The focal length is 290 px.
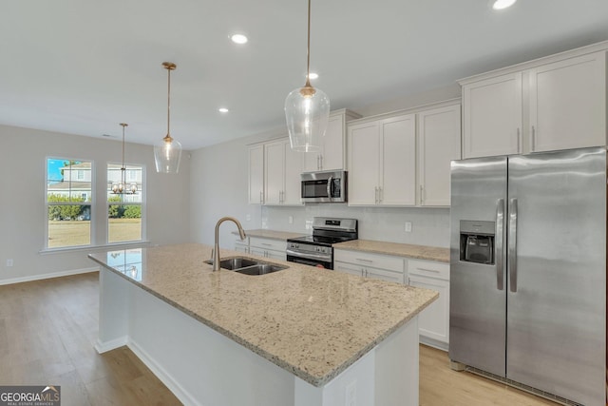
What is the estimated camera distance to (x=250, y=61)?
2.59m

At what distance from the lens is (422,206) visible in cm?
301

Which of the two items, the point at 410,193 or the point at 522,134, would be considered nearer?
the point at 522,134

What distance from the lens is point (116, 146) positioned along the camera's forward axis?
598 centimetres

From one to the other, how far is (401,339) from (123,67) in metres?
3.18

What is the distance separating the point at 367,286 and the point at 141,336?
2153 millimetres

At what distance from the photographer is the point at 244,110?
157 inches

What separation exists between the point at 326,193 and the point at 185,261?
195 centimetres

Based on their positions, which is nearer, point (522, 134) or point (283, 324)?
point (283, 324)

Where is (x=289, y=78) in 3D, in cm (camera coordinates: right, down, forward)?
(-15, -127, 294)

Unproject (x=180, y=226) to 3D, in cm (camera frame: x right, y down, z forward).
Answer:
(-297, 57, 698)

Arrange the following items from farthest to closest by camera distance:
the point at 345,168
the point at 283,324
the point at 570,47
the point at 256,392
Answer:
the point at 345,168
the point at 570,47
the point at 256,392
the point at 283,324

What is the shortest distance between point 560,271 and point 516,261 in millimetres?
246

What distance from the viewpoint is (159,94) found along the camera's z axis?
3.39 meters

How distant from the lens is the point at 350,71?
279 cm

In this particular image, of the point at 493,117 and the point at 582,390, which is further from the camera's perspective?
the point at 493,117

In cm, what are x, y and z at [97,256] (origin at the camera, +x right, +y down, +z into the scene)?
(-183, 47, 256)

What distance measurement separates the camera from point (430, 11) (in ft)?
6.25

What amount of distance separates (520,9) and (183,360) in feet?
10.7

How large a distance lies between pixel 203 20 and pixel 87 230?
545 cm

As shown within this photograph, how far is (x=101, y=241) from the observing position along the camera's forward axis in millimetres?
5781

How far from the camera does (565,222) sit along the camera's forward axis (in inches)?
77.9

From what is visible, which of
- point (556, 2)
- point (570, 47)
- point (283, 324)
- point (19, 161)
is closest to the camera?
point (283, 324)
